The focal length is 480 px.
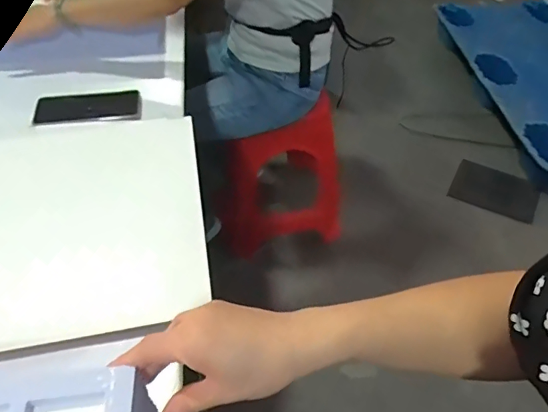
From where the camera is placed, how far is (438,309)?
0.369 metres

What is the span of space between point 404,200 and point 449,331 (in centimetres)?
123.0

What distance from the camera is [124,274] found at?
2.367 feet

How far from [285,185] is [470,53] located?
1111 millimetres

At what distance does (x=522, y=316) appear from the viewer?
0.347 m

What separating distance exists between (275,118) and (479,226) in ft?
2.655

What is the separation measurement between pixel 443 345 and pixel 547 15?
2.271 m

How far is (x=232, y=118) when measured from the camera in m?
1.106

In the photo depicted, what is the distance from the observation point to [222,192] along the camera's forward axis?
1.474 meters

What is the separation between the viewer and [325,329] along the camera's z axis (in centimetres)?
36.0

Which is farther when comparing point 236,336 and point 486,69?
point 486,69

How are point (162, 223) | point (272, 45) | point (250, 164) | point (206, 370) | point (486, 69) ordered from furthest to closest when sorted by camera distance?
point (486, 69) > point (250, 164) > point (272, 45) > point (162, 223) > point (206, 370)

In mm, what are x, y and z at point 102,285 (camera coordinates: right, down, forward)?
(-256, 119, 719)

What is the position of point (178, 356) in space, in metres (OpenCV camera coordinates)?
(-0.067, 0.105, 0.337)

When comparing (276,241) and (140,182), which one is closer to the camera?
(140,182)

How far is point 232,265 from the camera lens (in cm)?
157.6

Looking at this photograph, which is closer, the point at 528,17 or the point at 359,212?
the point at 359,212

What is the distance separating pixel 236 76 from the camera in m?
1.136

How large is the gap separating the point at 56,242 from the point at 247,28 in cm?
60.2

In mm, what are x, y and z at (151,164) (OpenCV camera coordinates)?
(-185, -62, 724)

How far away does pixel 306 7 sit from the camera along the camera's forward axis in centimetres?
97.6

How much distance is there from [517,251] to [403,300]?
1.303 m

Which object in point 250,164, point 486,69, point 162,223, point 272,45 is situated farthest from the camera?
point 486,69
